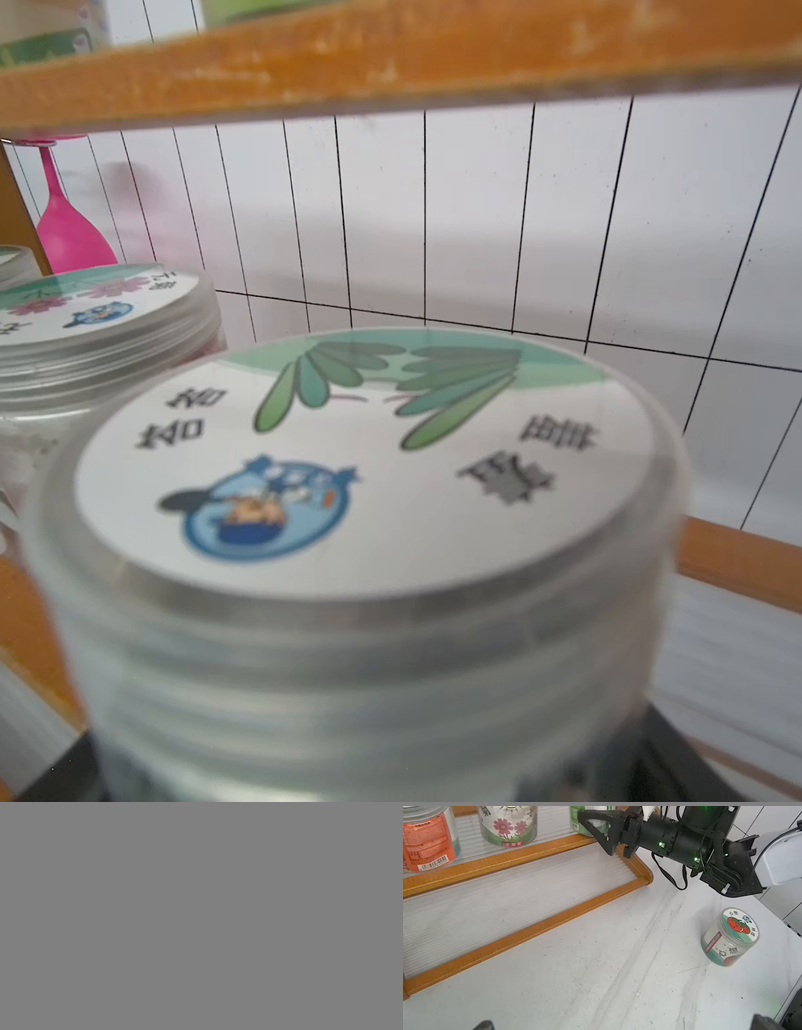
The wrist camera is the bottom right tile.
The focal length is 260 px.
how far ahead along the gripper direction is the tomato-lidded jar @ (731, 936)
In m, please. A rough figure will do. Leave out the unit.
0.33
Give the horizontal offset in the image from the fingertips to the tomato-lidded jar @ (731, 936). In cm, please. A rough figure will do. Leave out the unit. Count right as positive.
21
